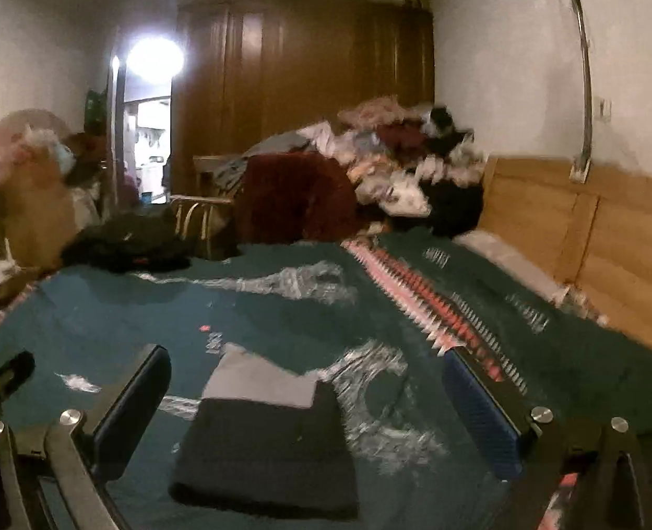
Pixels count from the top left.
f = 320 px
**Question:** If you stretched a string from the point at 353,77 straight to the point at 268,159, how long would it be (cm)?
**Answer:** 98.0 centimetres.

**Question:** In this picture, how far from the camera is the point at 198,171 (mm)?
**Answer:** 2013 millimetres.

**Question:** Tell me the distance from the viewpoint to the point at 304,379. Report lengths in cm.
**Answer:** 63.8 centimetres.

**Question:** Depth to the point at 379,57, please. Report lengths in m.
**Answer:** 1.953 metres.

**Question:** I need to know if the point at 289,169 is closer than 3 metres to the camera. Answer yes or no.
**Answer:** Yes.

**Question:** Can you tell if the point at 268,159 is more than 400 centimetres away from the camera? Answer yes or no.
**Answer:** No.

